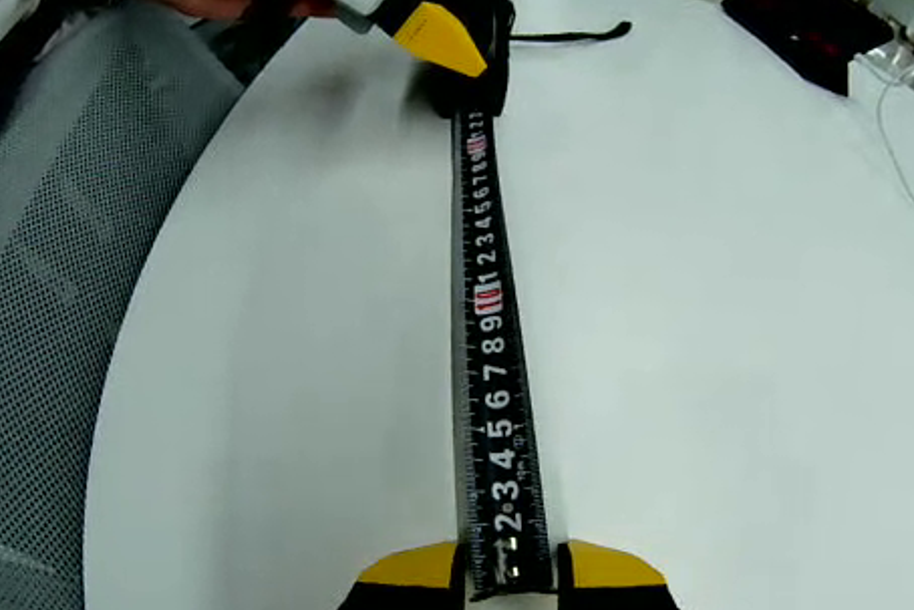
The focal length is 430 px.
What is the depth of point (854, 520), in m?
0.130
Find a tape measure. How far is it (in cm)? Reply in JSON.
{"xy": [504, 522], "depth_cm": 11.7}
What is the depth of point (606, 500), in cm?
13.8
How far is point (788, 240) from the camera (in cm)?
20.2
